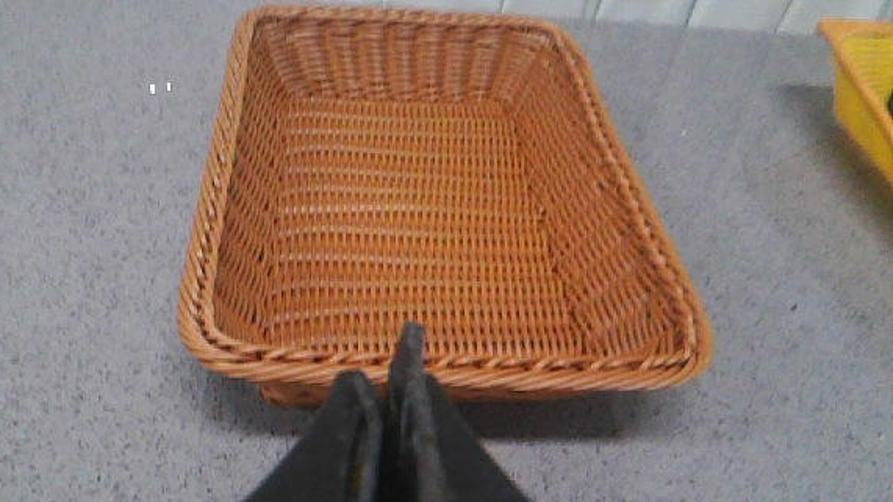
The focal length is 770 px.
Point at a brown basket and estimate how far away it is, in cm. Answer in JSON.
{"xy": [421, 166], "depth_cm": 52.0}
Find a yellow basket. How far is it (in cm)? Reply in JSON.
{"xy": [864, 44], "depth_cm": 60.5}
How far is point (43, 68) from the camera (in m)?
0.591
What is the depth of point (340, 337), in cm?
40.1
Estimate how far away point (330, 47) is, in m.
0.564
